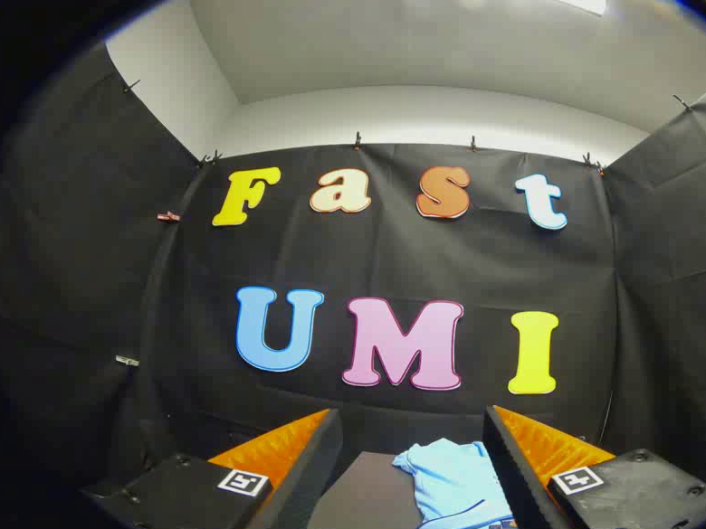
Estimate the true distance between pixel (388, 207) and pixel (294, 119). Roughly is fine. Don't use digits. one hundred seventeen centimetres
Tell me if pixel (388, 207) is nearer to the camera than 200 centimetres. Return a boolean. true
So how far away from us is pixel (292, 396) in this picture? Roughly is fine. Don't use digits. eighty-one centimetres
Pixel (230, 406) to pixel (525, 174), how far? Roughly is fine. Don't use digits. one hundred forty-six centimetres
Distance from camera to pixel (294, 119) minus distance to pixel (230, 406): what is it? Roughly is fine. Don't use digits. eighty-four centimetres
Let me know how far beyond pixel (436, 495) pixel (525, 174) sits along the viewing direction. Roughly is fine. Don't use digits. seventy-two centimetres
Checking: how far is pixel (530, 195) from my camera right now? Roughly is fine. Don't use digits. ninety-three centimetres
